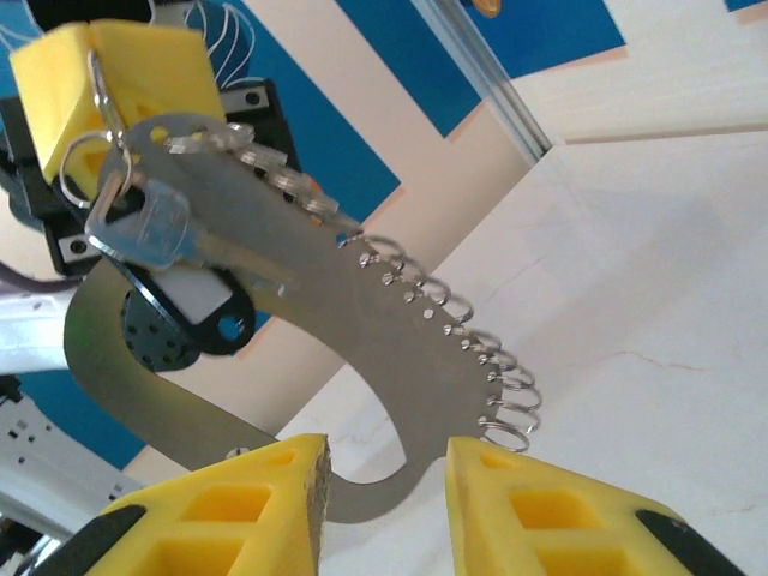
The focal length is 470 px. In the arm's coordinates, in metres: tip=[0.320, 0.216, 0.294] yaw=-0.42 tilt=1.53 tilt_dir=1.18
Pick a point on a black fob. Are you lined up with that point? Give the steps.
Black fob: pixel (181, 322)
Where the gripper would land if lowered straight down: below the picture
Error right in the picture ~ -0.036 m
Error up in the picture ~ 0.036 m
Picture right, in the arm's axes = (cos(yaw), sin(yaw)) = (cos(-0.42), sin(-0.42)) = (0.913, -0.408)
Picture up, in the arm's axes = (-sin(yaw), cos(yaw)) = (0.408, 0.913)
Move = error right * picture right + error up * picture up = -0.036 * (0.913, -0.408) + 0.036 * (0.408, 0.913) = (-0.018, 0.048) m
New position = tip + move = (0.320, 0.216) + (-0.018, 0.048) = (0.302, 0.264) m
Distance to move = sqrt((-0.018)**2 + 0.048**2) = 0.051 m
Lined up (within 0.02 m)? 0.051 >= 0.02, so no
